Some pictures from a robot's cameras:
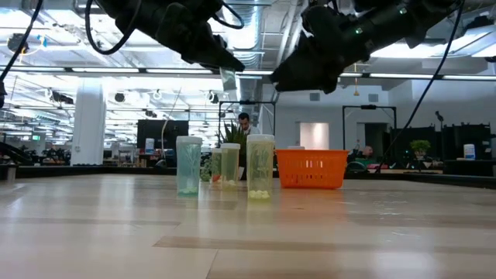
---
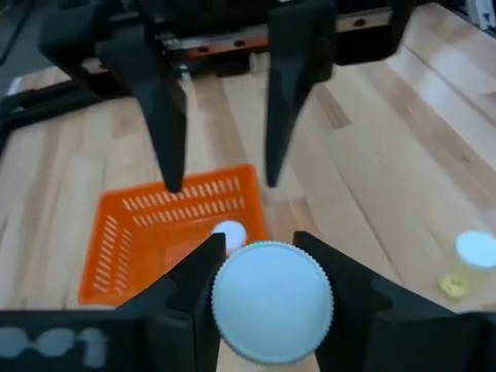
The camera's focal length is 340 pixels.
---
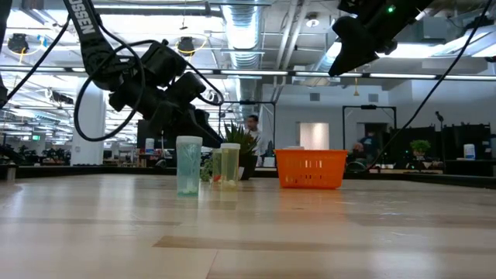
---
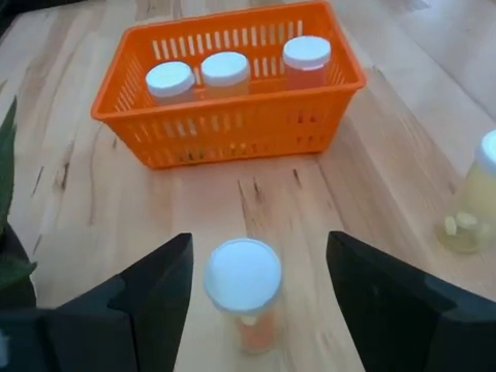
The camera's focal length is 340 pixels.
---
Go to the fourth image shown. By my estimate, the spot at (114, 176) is 23.2 cm from the camera.
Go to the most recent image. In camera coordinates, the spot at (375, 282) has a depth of 7.7 cm.
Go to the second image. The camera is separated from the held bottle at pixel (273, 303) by 7.0 cm.
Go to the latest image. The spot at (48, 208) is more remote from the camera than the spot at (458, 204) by 5.8 cm.
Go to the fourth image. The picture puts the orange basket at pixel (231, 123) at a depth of 19.3 cm.
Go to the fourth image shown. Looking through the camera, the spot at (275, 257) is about 11.3 cm away.
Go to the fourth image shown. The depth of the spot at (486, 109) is 23.6 cm.
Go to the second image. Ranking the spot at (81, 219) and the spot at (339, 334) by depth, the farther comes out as the spot at (81, 219).
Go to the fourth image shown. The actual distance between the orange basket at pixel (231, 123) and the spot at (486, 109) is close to 18.0 cm.
